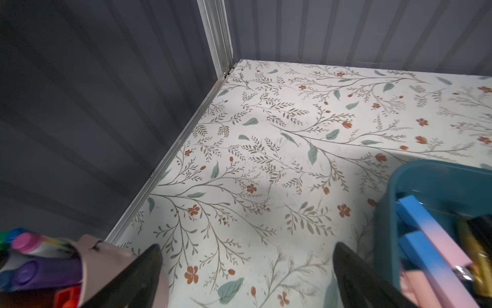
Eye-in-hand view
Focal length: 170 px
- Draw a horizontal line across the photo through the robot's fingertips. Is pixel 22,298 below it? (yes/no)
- Yes.
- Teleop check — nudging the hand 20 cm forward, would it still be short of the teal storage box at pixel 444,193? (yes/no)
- No.
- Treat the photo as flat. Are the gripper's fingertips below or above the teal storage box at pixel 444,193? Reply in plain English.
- In the photo, the gripper's fingertips are below the teal storage box at pixel 444,193.
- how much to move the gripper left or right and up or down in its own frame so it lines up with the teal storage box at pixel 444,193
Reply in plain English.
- Move the gripper 23.3 cm right and 4.1 cm down.
